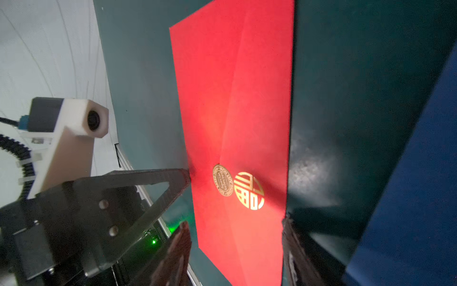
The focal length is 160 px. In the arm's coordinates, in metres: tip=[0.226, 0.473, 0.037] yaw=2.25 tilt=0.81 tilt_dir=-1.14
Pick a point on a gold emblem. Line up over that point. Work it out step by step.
Gold emblem: at (248, 194)
Spot straight below the gripper: (254, 213)
Offset right in the picture ~ -0.006 m
Offset up in the picture ~ 0.011 m
Picture right, in the arm's axes = (cos(yaw), sin(yaw)) = (cos(2.25), sin(2.25)) = (-0.628, 0.778)
Picture up, in the arm's axes = (-sin(yaw), cos(yaw)) = (-0.778, -0.628)
Move = offset right * picture right + offset up * picture up = -0.006 * (-0.628, 0.778) + 0.011 * (-0.778, -0.628) = (-0.005, -0.012) m
Target = tip + move = (0.226, 0.473) + (-0.005, -0.012) = (0.221, 0.461) m
Length of the move = sqrt((-0.005)**2 + (-0.012)**2) = 0.013 m
Lined up already (within 0.02 m)? 0.013 < 0.02, so yes
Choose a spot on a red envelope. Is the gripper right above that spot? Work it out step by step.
Red envelope: at (232, 41)
Spot straight below the gripper: (254, 213)
Offset right in the picture ~ -0.019 m
Offset up in the picture ~ 0.100 m
Picture right, in the arm's axes = (cos(yaw), sin(yaw)) = (cos(2.25), sin(2.25)) = (-0.628, 0.778)
Picture up, in the arm's axes = (-sin(yaw), cos(yaw)) = (-0.778, -0.628)
Move = offset right * picture right + offset up * picture up = -0.019 * (-0.628, 0.778) + 0.100 * (-0.778, -0.628) = (-0.066, -0.078) m
Target = tip + move = (0.226, 0.473) + (-0.066, -0.078) = (0.160, 0.395) m
Length of the move = sqrt((-0.066)**2 + (-0.078)**2) = 0.102 m
Lined up (within 0.02 m)? 0.102 >= 0.02, so no
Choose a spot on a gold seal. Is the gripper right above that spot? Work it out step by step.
Gold seal: at (222, 179)
Spot straight below the gripper: (254, 213)
Offset right in the picture ~ -0.032 m
Offset up in the picture ~ 0.012 m
Picture right, in the arm's axes = (cos(yaw), sin(yaw)) = (cos(2.25), sin(2.25)) = (-0.628, 0.778)
Picture up, in the arm's axes = (-sin(yaw), cos(yaw)) = (-0.778, -0.628)
Move = offset right * picture right + offset up * picture up = -0.032 * (-0.628, 0.778) + 0.012 * (-0.778, -0.628) = (0.011, -0.032) m
Target = tip + move = (0.226, 0.473) + (0.011, -0.032) = (0.237, 0.441) m
Length of the move = sqrt(0.011**2 + (-0.032)**2) = 0.034 m
Lined up (within 0.02 m)? 0.034 >= 0.02, so no
